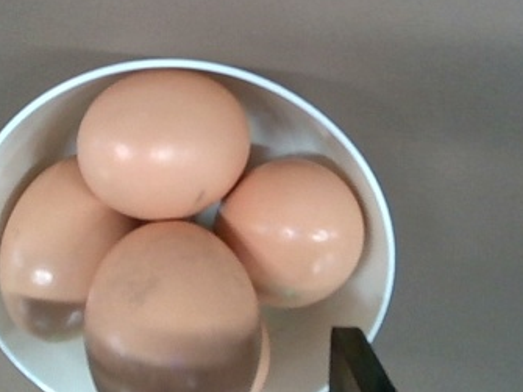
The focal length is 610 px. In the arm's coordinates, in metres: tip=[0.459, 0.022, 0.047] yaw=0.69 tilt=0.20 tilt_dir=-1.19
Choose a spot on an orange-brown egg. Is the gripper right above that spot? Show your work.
Orange-brown egg: at (172, 316)
Spot straight below the gripper: (159, 339)
Error right in the image ≈ 0.006 m
Error up in the image ≈ 0.021 m
Image right, in the arm's axes = (cos(yaw), sin(yaw)) = (cos(0.69), sin(0.69)) = (0.771, 0.637)
Image up, in the arm's axes = (-sin(yaw), cos(yaw)) = (-0.637, 0.771)
Move = error right × image right + error up × image up = 0.006 × (0.771, 0.637) + 0.021 × (-0.637, 0.771) = (-0.009, 0.020) m
New position = tip + move = (0.459, 0.022) + (-0.009, 0.020) = (0.450, 0.042) m
Length of the move = √((-0.009)² + 0.020²) = 0.022 m
Lined up (within 0.02 m)? 0.022 ≥ 0.02, so no
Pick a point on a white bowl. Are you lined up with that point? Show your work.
White bowl: at (291, 125)
Spot straight below the gripper: (159, 339)
Error right in the image ≈ 0.037 m
Error up in the image ≈ 0.051 m
Image right, in the arm's axes = (cos(yaw), sin(yaw)) = (cos(0.69), sin(0.69)) = (0.771, 0.637)
Image up, in the arm's axes = (-sin(yaw), cos(yaw)) = (-0.637, 0.771)
Move = error right × image right + error up × image up = 0.037 × (0.771, 0.637) + 0.051 × (-0.637, 0.771) = (-0.004, 0.063) m
New position = tip + move = (0.459, 0.022) + (-0.004, 0.063) = (0.455, 0.085) m
Length of the move = √((-0.004)² + 0.063²) = 0.063 m
Lined up (within 0.02 m)? 0.063 ≥ 0.02, so no
